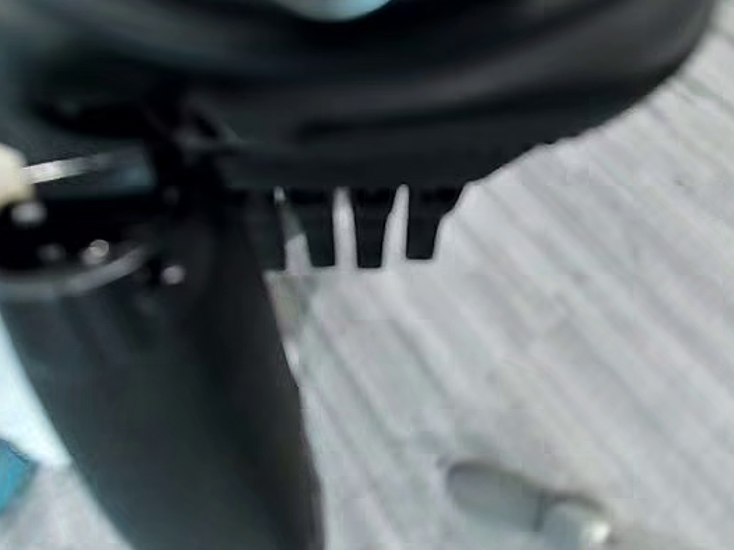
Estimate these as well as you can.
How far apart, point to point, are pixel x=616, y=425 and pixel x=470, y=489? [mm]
214 mm

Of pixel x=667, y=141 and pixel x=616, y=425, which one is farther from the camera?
Pixel x=667, y=141

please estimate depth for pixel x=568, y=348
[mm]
617 mm

